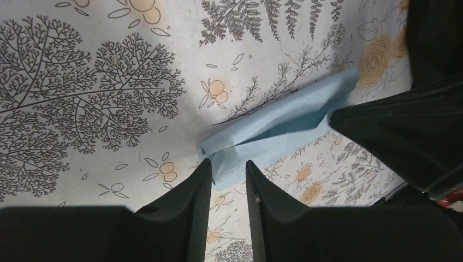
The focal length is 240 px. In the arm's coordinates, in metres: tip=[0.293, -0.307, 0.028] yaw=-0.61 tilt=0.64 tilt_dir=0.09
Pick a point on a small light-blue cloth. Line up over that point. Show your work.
Small light-blue cloth: pixel (264, 136)
Spot straight below the gripper: (220, 154)
Offset right in the picture ≈ 0.035 m
Offset up in the picture ≈ 0.005 m
Picture right, in the arm's axes = (cos(yaw), sin(yaw)) = (cos(-0.61), sin(-0.61)) = (0.820, -0.573)
Picture up, in the arm's axes = (-sin(yaw), cos(yaw)) = (0.573, 0.820)
Move = offset right × picture right + offset up × picture up = 0.035 × (0.820, -0.573) + 0.005 × (0.573, 0.820) = (0.032, -0.016) m
Target = tip + move = (0.293, -0.307) + (0.032, -0.016) = (0.325, -0.323) m
Distance to move = √(0.032² + (-0.016)²) = 0.036 m
Lined up before moving (within 0.02 m)? 0.036 ≥ 0.02, so no
